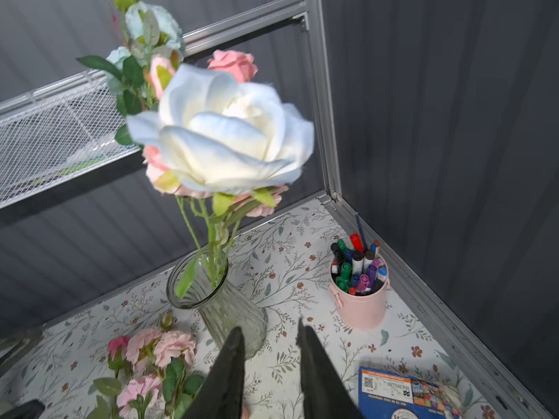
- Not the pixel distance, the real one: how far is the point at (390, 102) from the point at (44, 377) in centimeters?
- 91 cm
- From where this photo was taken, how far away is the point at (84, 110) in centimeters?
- 39 cm
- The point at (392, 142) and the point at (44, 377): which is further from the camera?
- the point at (44, 377)
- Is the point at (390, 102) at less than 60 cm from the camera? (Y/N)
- Y
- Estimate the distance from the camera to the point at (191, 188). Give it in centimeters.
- 12 cm
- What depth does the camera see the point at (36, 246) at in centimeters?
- 54 cm
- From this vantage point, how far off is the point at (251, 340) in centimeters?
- 41 cm
